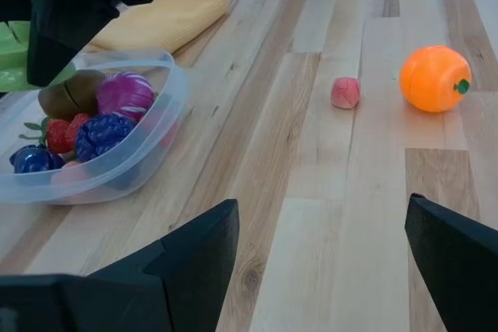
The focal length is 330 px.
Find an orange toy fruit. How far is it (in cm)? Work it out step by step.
Location: (434, 71)
Endpoints: (415, 105), (454, 51)
Span in the image = √((454 − 415)² + (105 − 51)²) = 67 px
Real span ≈ 5.2 cm
Depth = focal length × real span ÷ span in the image = 330 × 5.2 ÷ 67 = 25.6 cm
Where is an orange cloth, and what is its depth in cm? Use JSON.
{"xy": [161, 23], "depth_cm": 44.2}
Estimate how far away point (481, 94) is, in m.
0.298
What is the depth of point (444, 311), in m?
0.084
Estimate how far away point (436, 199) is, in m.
0.231
